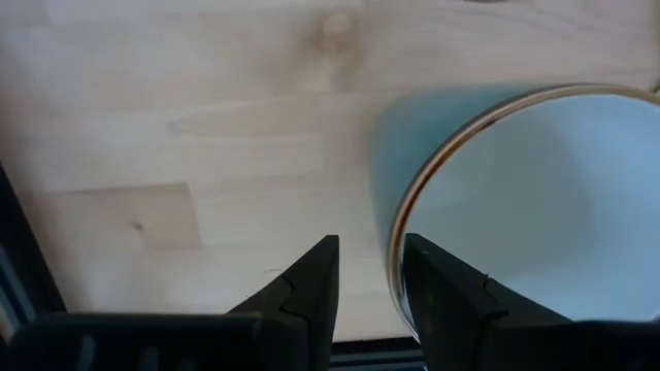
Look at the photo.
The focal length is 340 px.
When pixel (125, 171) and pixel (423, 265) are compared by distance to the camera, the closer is pixel (423, 265).
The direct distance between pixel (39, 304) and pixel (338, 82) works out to 241 millimetres.
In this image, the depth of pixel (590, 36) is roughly 189 millimetres.
